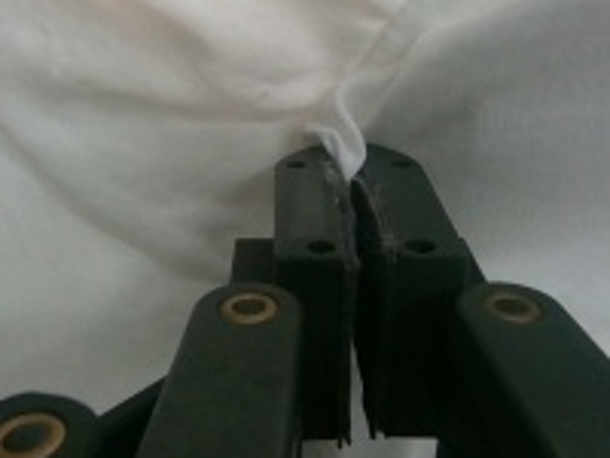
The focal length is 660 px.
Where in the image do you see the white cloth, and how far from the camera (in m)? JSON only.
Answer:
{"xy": [337, 145], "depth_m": 0.120}

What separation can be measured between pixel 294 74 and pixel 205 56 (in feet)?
0.06

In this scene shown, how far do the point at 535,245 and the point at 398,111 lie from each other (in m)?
0.04

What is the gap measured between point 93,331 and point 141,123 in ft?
0.14

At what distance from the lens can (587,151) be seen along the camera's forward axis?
134 millimetres

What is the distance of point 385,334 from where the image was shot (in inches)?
3.22

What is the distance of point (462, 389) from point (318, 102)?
0.08 m

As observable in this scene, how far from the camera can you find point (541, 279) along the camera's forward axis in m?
0.14

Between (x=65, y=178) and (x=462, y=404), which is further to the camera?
(x=65, y=178)

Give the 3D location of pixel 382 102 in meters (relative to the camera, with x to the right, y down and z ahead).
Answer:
(0.015, -0.025, 0.132)

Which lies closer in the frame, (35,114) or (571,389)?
(571,389)

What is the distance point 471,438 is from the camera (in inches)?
2.92

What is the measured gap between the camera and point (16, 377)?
113 mm

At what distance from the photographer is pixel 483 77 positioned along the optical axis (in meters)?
0.13

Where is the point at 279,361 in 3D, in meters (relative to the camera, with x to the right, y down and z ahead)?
(-0.003, 0.013, 0.066)

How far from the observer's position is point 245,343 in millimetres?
69

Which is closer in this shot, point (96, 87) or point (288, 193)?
point (288, 193)

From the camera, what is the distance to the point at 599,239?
138 millimetres
